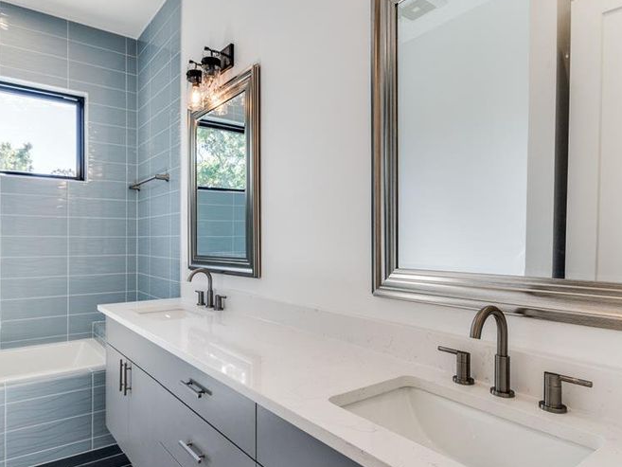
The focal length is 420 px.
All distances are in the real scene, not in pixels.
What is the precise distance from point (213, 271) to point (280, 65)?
1103 mm

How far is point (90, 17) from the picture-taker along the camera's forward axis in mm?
3077

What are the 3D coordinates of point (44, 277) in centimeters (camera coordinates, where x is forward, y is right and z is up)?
(300, -198, -32)

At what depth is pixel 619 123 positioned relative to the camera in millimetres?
897

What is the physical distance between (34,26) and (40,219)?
1419 mm

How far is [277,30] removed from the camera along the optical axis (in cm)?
181

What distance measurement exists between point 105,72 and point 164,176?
1.23 m

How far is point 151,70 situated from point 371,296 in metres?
2.71

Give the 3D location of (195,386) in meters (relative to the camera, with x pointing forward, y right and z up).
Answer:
(1.30, -0.36, -0.48)

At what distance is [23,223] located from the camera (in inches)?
115

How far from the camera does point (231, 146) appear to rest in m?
2.15

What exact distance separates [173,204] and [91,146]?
40.8 inches

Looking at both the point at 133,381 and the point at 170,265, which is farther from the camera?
the point at 170,265

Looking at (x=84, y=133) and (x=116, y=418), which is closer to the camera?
(x=116, y=418)

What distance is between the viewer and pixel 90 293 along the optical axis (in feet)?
10.5

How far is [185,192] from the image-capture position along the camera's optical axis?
2624mm

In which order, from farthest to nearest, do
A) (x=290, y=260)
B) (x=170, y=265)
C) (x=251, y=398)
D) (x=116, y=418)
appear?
(x=170, y=265) > (x=116, y=418) > (x=290, y=260) > (x=251, y=398)

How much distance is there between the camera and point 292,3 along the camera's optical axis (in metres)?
1.72

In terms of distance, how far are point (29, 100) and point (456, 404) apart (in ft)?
11.4

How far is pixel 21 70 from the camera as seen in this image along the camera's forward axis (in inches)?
115

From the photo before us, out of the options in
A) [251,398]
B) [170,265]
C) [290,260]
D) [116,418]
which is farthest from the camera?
[170,265]

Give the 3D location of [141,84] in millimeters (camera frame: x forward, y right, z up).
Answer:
(3358, -1396, 1220)

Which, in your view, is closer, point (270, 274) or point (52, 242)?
point (270, 274)
